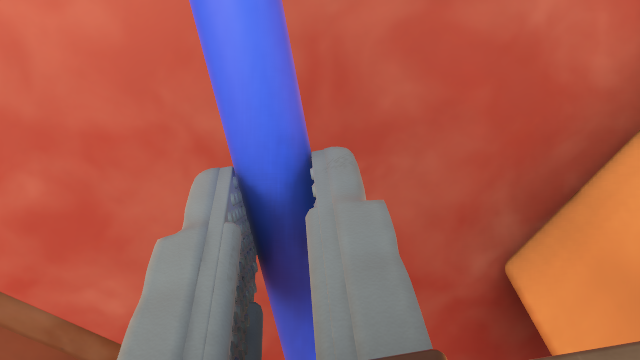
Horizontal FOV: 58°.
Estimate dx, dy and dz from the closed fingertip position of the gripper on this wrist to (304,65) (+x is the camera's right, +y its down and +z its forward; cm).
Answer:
(0.3, -5.4, 9.1)

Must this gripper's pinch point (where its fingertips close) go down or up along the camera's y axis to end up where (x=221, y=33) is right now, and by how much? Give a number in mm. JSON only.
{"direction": "up", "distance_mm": 37}

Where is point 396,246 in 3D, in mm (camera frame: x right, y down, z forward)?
(14, 12, 105)

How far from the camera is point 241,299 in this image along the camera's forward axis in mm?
125

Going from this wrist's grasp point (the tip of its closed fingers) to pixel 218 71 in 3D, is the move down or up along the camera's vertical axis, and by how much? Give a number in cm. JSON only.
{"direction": "up", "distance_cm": 3.0}

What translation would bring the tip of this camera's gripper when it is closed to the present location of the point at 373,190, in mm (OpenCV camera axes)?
(35, -1, 122)

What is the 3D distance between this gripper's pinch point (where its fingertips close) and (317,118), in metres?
0.109

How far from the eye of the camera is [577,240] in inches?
10.42

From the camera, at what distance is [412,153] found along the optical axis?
10.51 inches

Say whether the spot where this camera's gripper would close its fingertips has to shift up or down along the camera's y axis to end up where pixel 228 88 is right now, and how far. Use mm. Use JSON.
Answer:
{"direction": "up", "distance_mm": 27}

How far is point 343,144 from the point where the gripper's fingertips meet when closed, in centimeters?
11.4

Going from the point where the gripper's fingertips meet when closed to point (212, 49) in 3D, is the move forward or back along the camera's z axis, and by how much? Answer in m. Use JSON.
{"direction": "back", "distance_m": 0.027}

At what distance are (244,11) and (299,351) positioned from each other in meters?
0.096

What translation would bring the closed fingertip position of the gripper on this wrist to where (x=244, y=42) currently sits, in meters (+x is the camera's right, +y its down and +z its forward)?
(-0.006, -0.035, -0.030)

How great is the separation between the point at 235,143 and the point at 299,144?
1.5 centimetres

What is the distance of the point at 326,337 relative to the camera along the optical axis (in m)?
0.088

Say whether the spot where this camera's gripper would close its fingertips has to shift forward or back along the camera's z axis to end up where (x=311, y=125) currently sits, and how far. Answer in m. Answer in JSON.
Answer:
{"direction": "forward", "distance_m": 0.104}

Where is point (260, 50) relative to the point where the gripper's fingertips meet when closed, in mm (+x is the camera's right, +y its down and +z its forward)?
(-3, -34, -28)

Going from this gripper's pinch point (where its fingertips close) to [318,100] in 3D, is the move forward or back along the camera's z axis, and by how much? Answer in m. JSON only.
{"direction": "forward", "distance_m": 0.099}

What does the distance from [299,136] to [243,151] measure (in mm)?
14
